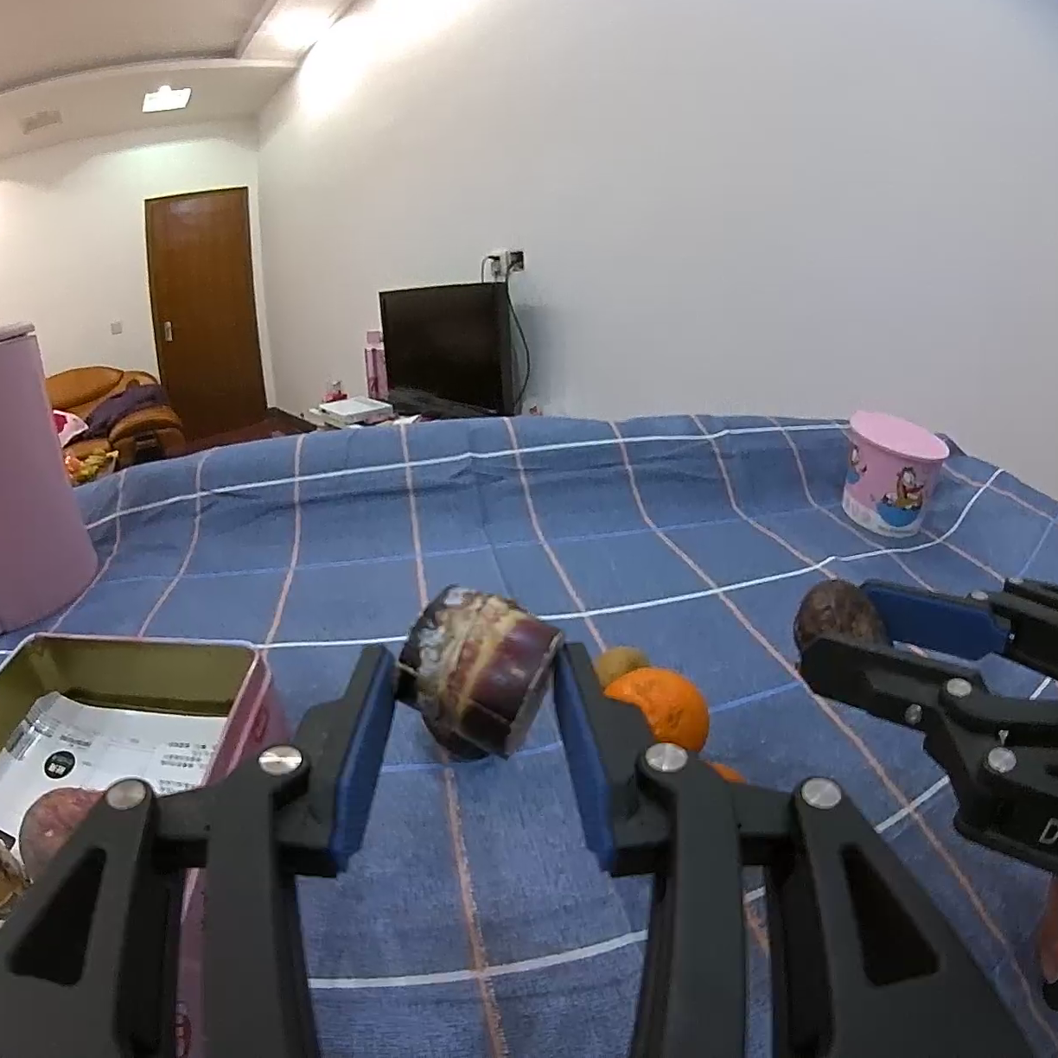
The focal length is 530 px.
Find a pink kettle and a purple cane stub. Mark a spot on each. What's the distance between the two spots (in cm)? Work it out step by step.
Pink kettle: pixel (24, 540), depth ≈ 28.1 cm
Purple cane stub: pixel (476, 653), depth ≈ 11.0 cm
Offset across the image ≈ 32.7 cm
Depth offset = 28.1 - 11.0 = 17.1 cm
Distance = sqrt(offset across the image^2 + depth offset^2) = sqrt(32.7^2 + 17.1^2) = 36.9 cm
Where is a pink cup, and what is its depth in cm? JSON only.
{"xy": [894, 459], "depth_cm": 32.7}
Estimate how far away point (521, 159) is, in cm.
142.6
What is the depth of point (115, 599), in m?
0.317
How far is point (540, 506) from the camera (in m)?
0.403
